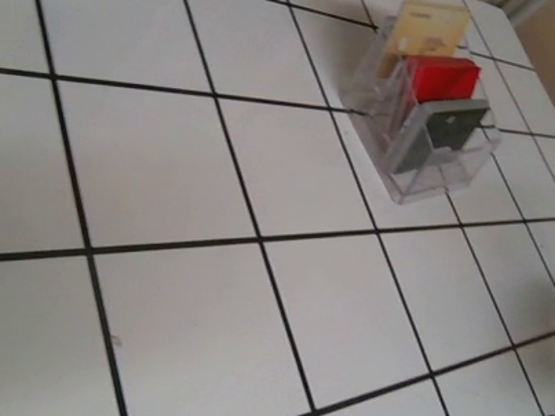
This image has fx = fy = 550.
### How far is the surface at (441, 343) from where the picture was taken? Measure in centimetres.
35.9 centimetres.

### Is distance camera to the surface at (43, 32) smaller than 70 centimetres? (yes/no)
Yes.

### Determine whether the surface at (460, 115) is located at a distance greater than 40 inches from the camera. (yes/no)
No.

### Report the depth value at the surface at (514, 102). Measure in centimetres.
61.3 centimetres.

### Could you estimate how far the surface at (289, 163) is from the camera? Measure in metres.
0.358 metres.

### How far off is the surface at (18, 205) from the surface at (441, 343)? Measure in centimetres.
27.0 centimetres.

